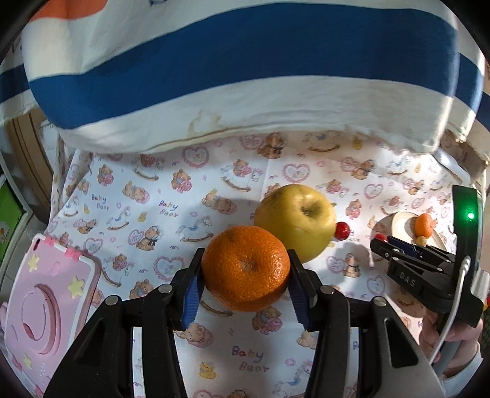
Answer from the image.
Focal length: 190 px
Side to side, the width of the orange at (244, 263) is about 46 millimetres.
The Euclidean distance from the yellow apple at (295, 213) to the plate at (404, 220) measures 269 millimetres.
